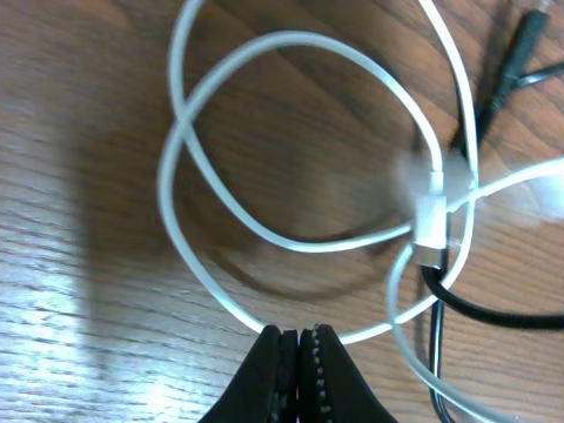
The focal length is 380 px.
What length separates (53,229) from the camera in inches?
4.13

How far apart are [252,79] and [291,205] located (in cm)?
4.0

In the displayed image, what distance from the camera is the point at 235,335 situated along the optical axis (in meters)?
0.12

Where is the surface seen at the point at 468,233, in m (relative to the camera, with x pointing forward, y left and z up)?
(0.146, -0.073, -0.009)

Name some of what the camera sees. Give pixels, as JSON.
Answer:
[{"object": "black cable", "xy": [508, 316]}, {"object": "white cable", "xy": [308, 244]}]

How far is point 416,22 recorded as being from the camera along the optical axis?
0.414 ft

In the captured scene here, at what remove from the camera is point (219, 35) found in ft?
0.36

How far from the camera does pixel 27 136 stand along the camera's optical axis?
0.327ft

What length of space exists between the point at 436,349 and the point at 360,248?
5.6 cm

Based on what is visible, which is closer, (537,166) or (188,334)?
(188,334)

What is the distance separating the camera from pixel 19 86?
0.320 feet

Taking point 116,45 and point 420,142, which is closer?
point 116,45

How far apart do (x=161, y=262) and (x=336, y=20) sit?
0.300 ft

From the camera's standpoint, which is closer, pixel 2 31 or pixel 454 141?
pixel 2 31

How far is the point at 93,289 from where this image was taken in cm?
11.0

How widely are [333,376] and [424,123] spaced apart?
98 millimetres

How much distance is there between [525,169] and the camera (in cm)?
15.0

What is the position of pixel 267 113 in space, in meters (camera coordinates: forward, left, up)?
(0.116, 0.004, 0.030)
